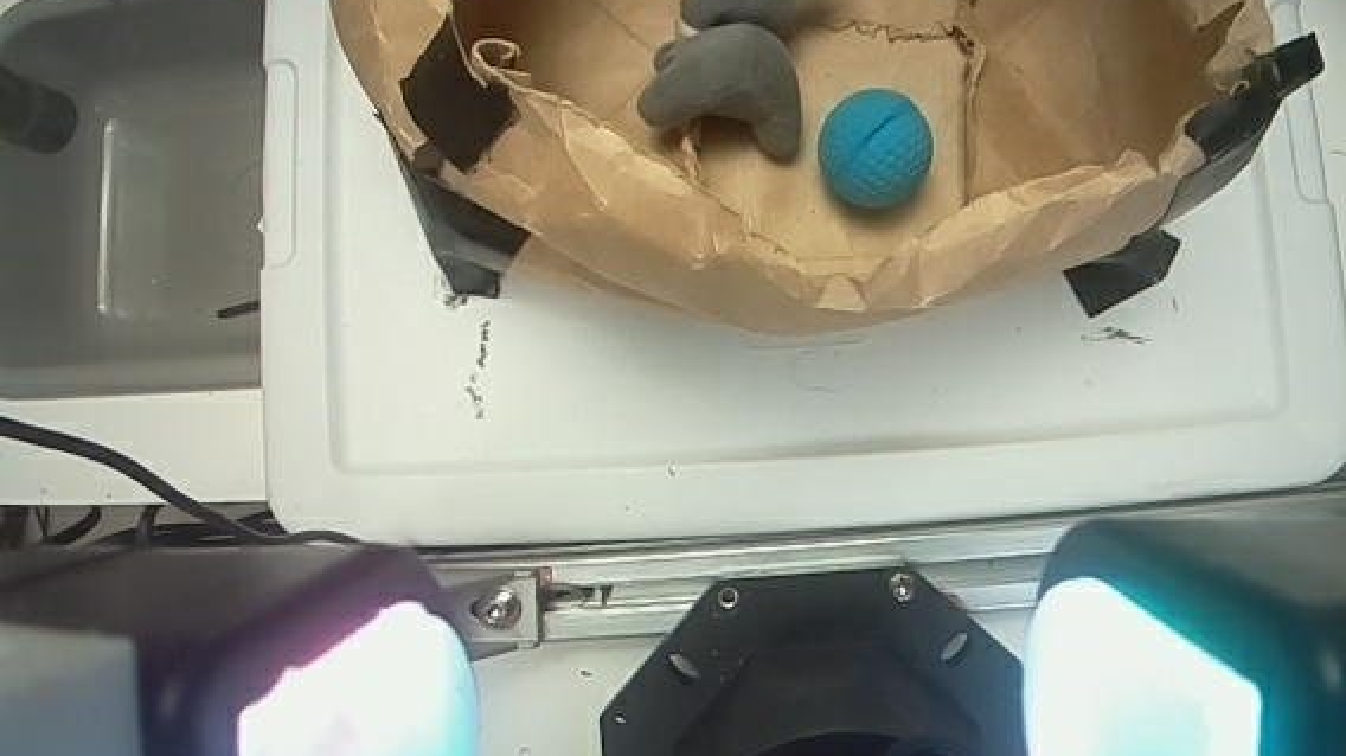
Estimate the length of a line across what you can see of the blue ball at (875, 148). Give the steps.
Real size ≈ 4.1 cm
Endpoints: (875, 91), (875, 212)
Size in the image = 212 − 91 = 121 px
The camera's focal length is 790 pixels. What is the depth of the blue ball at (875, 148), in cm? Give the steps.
Depth = focal length × real size ÷ size in the image = 790 × 4.1 ÷ 121 = 26.8 cm
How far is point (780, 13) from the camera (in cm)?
27.1
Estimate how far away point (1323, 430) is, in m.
0.282
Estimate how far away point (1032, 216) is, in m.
0.176
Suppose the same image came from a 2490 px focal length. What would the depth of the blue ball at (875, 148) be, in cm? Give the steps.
Depth = focal length × real size ÷ size in the image = 2490 × 4.1 ÷ 121 = 84.4 cm
